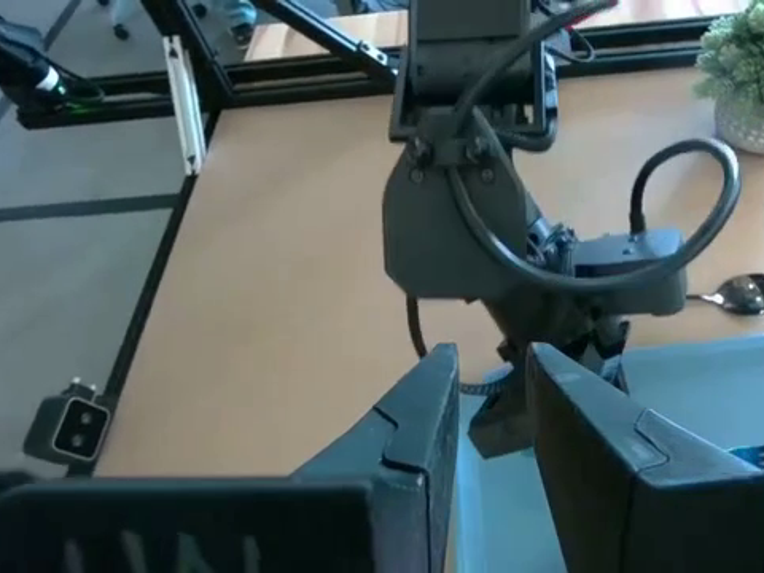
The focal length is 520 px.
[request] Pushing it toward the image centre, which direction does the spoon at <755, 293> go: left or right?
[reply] left
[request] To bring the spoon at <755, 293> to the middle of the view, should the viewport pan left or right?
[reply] right
